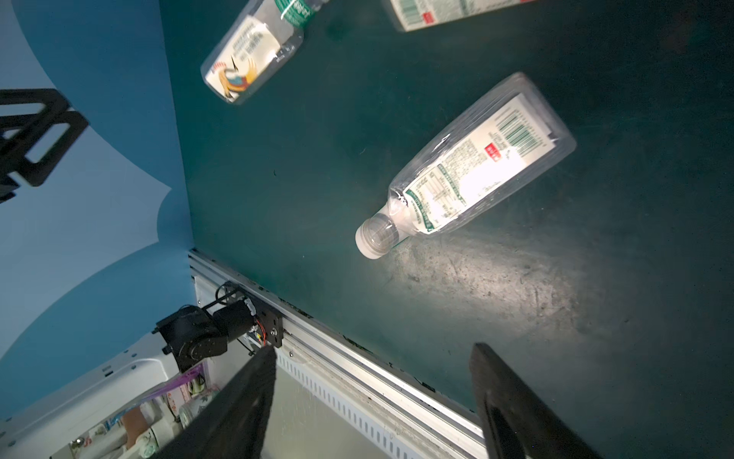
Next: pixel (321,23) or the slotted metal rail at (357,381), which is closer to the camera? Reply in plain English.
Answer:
Pixel (321,23) sits closer.
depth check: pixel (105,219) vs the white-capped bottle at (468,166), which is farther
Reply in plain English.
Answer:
That would be pixel (105,219).
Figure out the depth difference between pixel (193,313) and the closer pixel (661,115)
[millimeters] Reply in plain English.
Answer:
281 mm behind.
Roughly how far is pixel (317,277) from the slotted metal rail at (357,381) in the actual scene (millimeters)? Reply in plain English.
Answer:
Best guess: 157 mm.
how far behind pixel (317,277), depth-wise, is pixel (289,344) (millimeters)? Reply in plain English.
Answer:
Pixel (289,344) sits 80 mm further back.
